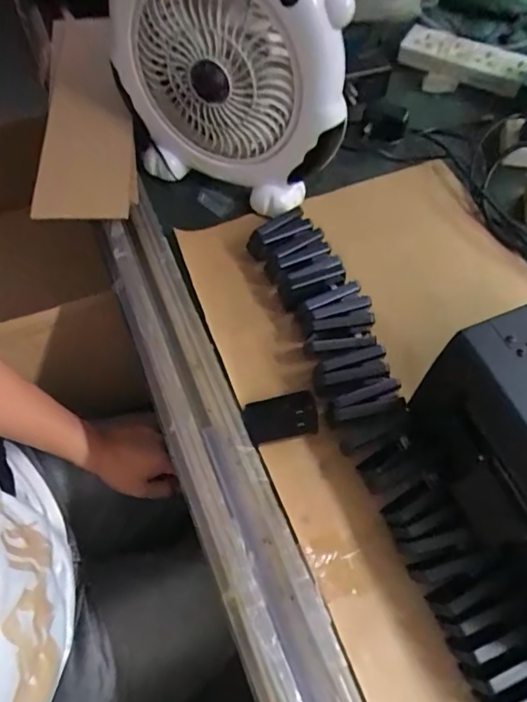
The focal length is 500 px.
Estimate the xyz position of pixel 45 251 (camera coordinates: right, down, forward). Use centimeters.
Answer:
(-35.6, -16.0, 81.0)

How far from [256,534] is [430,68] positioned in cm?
67.9

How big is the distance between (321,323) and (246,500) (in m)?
0.18

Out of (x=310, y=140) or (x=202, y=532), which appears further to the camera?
(x=310, y=140)

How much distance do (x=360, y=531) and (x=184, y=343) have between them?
24.8cm

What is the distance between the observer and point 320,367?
0.47 metres

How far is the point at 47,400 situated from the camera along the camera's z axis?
1.691 feet

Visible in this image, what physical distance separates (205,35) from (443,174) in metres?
0.32

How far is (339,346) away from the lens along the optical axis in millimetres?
477

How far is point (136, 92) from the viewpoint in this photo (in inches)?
21.82

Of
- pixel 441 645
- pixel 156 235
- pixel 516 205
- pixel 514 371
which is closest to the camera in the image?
pixel 514 371

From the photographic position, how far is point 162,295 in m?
0.53

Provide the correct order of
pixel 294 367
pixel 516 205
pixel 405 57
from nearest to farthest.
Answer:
pixel 294 367, pixel 516 205, pixel 405 57

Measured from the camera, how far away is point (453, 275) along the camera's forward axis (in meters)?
0.63

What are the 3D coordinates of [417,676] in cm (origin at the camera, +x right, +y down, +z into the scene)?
(11.9, 25.3, 38.0)

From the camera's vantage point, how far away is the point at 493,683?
1.141ft

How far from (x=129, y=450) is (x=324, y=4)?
1.549 feet

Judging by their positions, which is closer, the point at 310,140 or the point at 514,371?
the point at 514,371

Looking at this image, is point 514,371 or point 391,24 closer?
point 514,371

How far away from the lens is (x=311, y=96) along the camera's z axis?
1.581ft

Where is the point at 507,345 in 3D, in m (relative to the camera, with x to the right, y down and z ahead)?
(0.171, -0.003, 0.355)

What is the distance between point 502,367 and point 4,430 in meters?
0.47

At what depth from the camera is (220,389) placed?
46.3 cm
